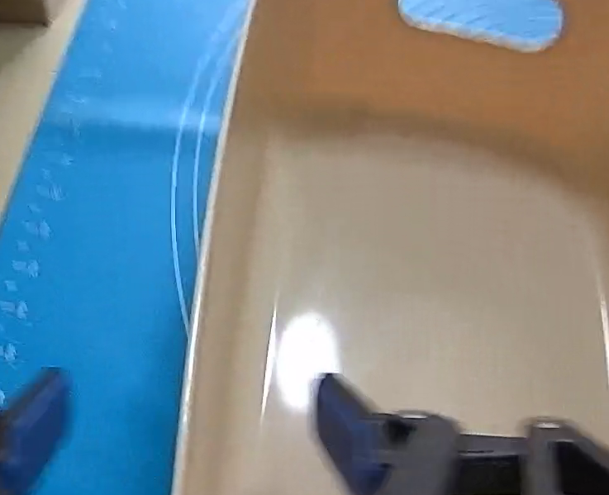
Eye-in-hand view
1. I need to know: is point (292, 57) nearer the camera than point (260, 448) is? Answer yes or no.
No.
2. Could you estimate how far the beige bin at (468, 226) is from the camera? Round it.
~28cm.
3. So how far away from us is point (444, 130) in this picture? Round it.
~30cm.
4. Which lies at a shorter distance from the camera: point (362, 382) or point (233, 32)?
Point (362, 382).
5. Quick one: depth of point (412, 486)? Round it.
~8cm.
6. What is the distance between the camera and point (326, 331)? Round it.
~25cm.
